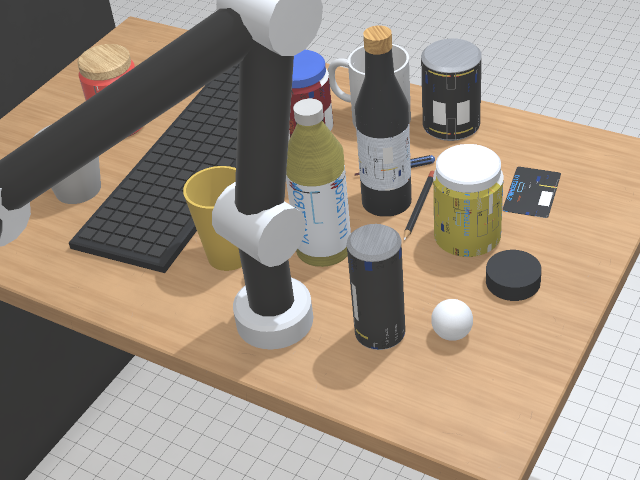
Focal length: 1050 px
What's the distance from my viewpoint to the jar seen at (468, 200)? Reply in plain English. Close to 1112 millimetres.
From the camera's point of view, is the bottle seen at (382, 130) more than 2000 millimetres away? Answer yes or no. no
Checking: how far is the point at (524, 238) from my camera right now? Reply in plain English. Close to 1190 millimetres.
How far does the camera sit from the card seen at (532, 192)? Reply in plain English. 1247 millimetres, roughly.
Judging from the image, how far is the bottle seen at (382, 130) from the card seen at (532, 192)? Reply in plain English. Estimated: 216 millimetres.
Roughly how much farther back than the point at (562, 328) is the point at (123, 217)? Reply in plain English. Around 167 millimetres deeper.
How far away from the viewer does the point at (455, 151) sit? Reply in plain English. The point at (455, 151) sits about 1142 millimetres away.
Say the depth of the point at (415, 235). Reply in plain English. Depth: 1210 millimetres.
